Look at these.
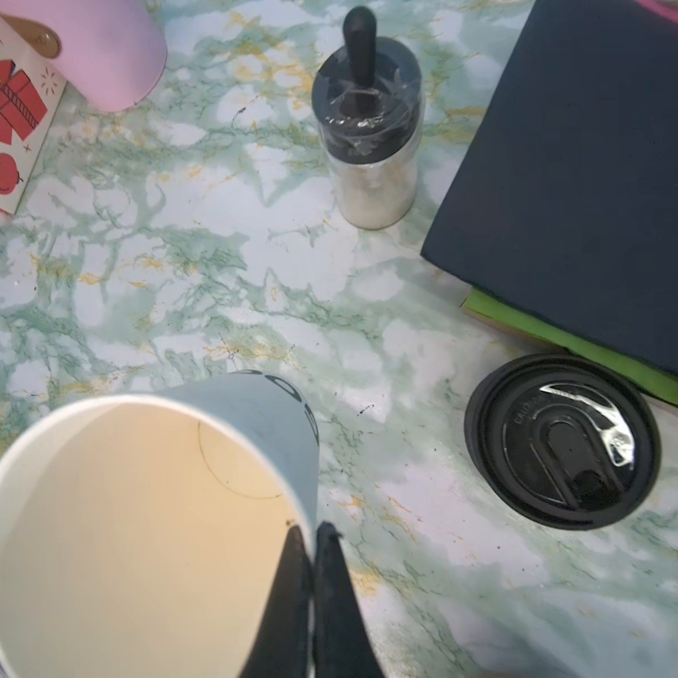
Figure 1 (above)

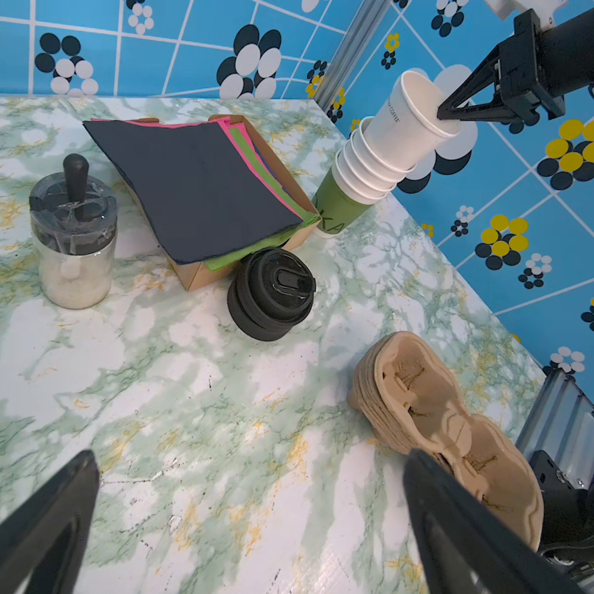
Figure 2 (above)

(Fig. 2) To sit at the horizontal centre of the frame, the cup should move left.
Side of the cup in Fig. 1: left.
